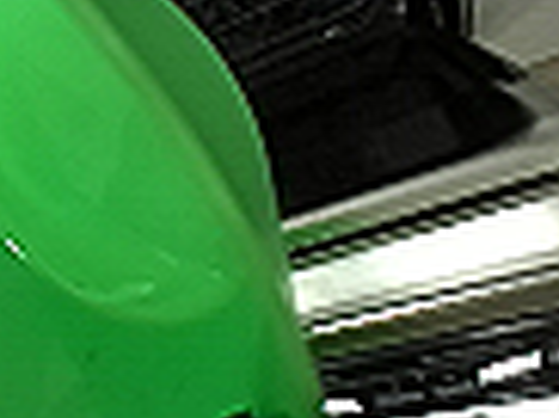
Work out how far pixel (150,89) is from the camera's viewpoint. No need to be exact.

8 cm

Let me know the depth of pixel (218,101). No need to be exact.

10 cm

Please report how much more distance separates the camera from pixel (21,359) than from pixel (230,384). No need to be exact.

3 cm

